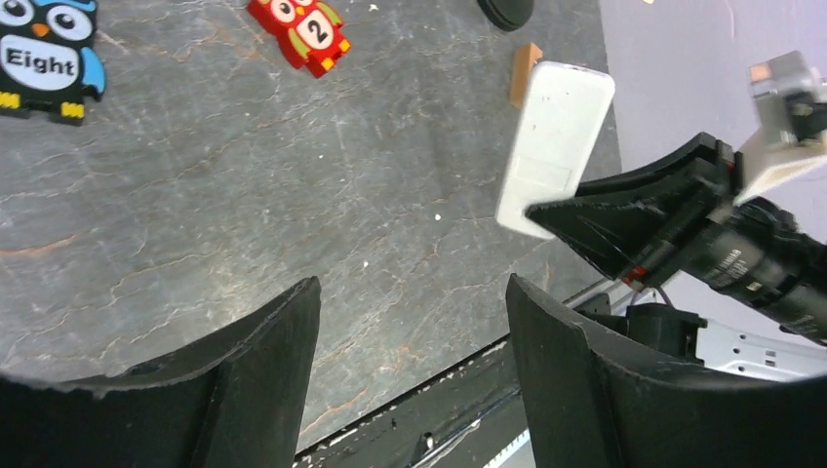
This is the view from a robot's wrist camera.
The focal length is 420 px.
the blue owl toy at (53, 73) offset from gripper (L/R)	Left by 19 cm.
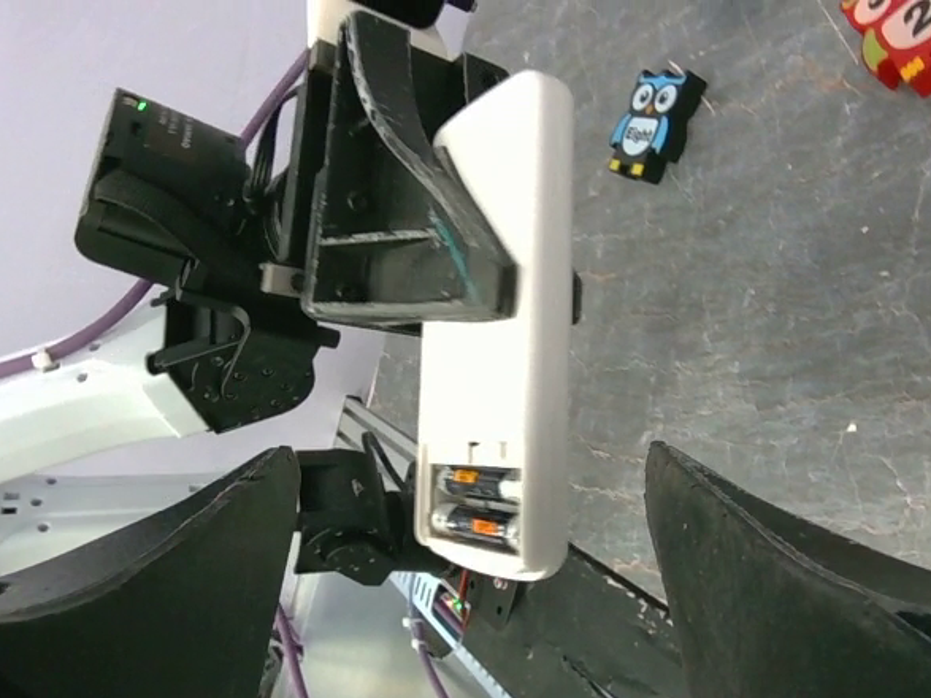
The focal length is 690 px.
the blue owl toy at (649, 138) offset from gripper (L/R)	Right by 11 cm.
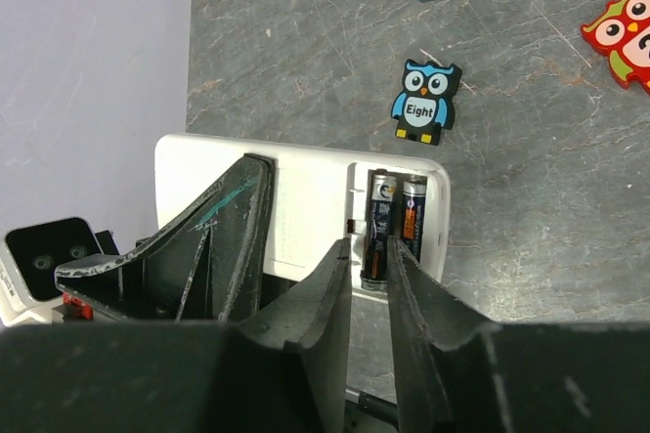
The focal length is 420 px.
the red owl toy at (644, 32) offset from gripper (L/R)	Right by 18 cm.
